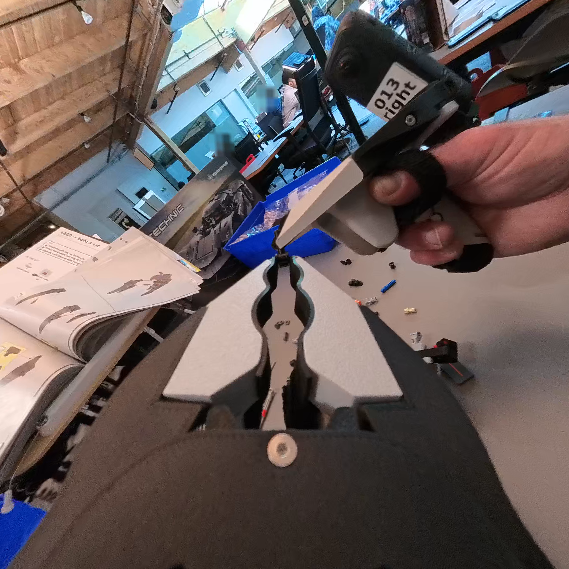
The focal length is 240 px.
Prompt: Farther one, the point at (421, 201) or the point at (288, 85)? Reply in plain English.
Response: In terms of distance to the camera, between the point at (421, 201) and the point at (288, 85) the larger belongs to the point at (288, 85).

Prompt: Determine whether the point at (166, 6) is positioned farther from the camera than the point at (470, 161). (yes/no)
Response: yes

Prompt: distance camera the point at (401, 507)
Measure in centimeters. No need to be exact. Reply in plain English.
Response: The point at (401, 507) sits 4cm from the camera.

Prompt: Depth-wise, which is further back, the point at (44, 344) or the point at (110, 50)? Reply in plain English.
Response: Given the point at (44, 344) and the point at (110, 50), the farther one from the lens is the point at (110, 50).

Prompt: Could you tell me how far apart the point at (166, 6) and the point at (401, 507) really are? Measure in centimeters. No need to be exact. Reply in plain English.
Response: The point at (166, 6) and the point at (401, 507) sit about 519cm from each other.

